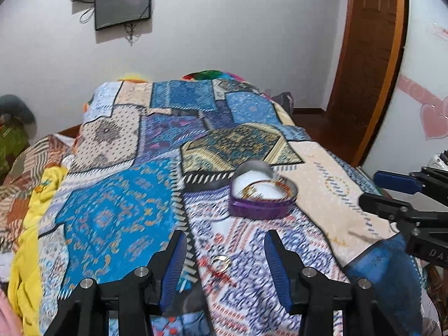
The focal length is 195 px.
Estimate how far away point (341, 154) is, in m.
1.56
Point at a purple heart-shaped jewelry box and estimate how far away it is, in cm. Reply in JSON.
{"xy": [262, 200], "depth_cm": 24.0}
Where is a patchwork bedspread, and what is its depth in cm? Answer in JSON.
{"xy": [125, 203], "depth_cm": 26.6}
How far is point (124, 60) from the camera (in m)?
1.03
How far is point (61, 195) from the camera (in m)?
0.33
